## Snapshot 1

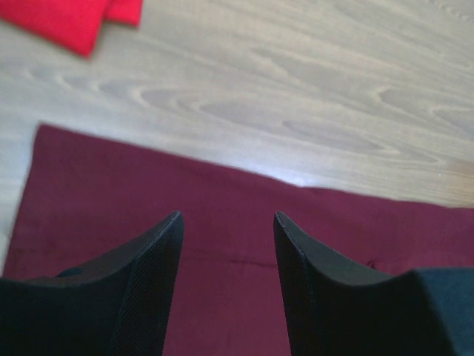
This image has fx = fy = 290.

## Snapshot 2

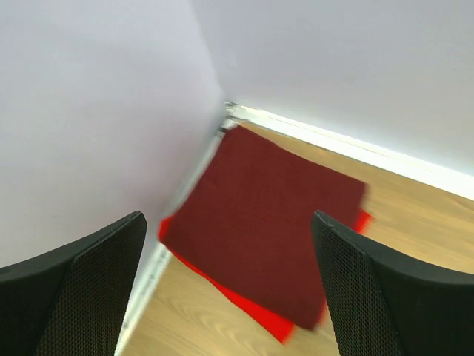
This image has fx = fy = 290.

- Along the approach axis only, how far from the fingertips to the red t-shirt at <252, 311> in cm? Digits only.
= 3.7
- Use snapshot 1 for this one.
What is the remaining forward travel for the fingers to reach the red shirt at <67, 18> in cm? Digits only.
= 16.6
